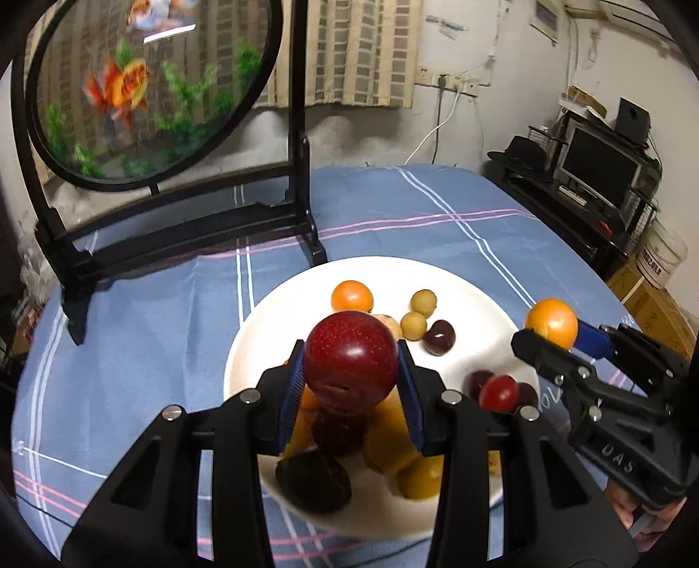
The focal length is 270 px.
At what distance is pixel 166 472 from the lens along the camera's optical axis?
0.040 meters

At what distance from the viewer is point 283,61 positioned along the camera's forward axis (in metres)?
0.581

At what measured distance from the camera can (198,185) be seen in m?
0.247

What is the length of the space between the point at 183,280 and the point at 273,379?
0.258 metres

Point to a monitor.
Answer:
[598, 168]

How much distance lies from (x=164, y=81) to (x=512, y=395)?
0.398 meters

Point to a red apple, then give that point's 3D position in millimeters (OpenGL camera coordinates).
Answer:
(350, 355), at (0, -27, -92)

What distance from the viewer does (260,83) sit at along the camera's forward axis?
205 mm

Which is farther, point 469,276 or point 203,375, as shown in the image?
point 469,276

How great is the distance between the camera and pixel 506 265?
1.035 feet

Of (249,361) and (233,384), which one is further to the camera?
(249,361)

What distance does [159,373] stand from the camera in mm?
189

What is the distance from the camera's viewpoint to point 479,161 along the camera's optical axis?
1.107 meters

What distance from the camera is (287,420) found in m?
0.074

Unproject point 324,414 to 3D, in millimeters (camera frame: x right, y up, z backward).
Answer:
(-16, -87, -155)

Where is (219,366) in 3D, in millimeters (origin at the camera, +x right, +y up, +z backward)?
(-113, -78, -206)

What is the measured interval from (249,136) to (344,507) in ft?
3.152

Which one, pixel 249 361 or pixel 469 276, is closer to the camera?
pixel 249 361

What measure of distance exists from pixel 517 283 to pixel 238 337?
0.319 meters
